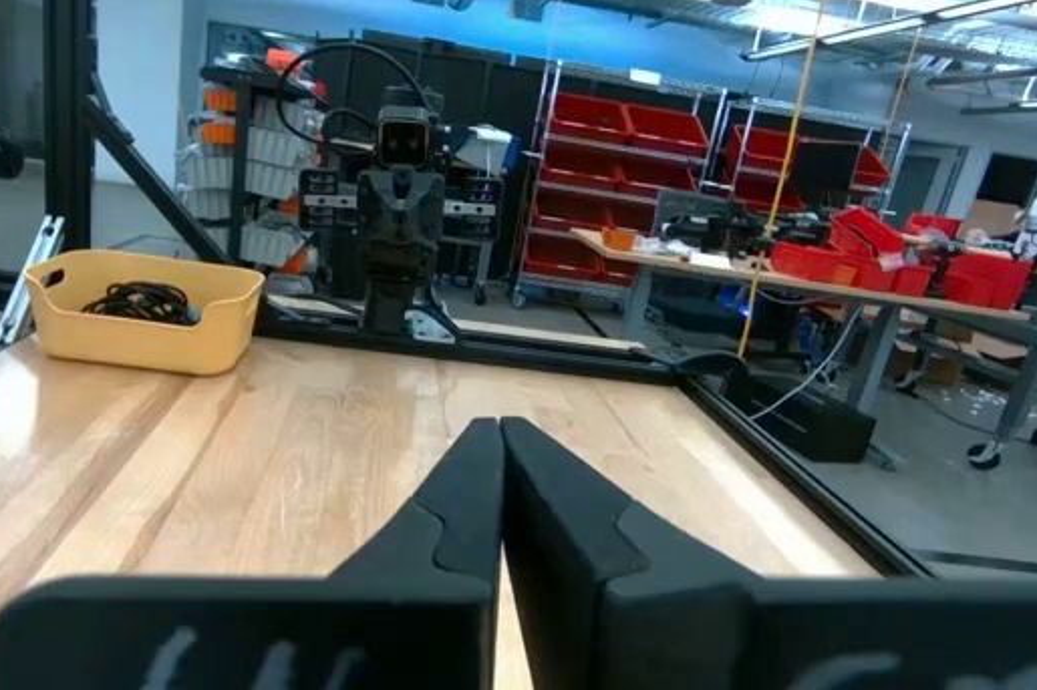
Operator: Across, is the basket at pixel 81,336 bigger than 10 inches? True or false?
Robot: false
